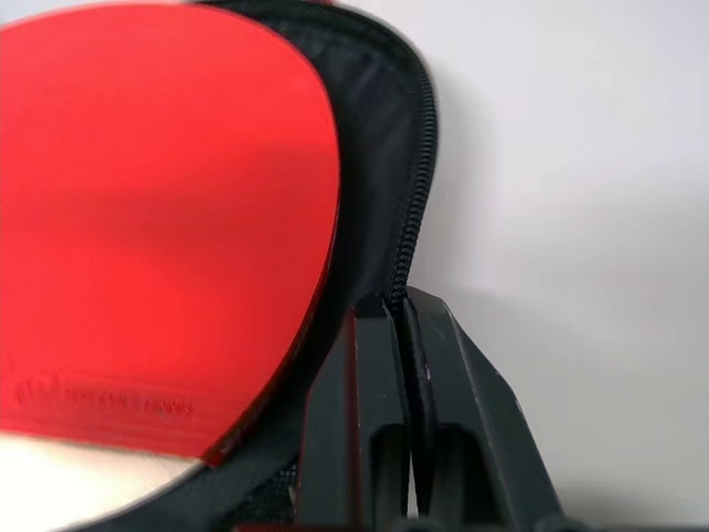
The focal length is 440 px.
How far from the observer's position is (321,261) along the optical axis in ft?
0.323

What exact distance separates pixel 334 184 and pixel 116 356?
2.50 inches

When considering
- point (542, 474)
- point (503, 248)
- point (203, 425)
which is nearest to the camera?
point (542, 474)

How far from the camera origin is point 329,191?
0.107m

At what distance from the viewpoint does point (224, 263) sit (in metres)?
0.103

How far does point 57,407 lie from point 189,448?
0.032 m

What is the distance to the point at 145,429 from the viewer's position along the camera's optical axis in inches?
3.57

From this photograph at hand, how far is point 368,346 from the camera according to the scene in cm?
7.2

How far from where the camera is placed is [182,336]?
0.097 metres

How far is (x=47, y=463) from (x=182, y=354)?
0.038 metres

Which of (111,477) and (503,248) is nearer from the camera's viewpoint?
(111,477)

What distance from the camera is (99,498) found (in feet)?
0.297

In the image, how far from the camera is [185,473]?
0.296 ft

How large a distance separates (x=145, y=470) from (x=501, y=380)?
7.5cm

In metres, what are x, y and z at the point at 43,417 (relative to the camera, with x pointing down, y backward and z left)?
(0.033, -0.093, 0.066)

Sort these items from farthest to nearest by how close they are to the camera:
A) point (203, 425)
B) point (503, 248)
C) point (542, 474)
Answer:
point (503, 248), point (203, 425), point (542, 474)

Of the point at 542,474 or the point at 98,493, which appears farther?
the point at 98,493

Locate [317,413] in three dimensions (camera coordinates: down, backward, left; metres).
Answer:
(0.021, -0.062, 0.004)

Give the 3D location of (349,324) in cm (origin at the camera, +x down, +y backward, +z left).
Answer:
(1.1, -8.0, 0.0)

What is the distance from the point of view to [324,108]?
4.76 inches

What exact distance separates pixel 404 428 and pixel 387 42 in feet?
0.408

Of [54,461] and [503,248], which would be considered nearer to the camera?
[54,461]

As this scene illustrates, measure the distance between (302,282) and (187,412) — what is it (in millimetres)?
36
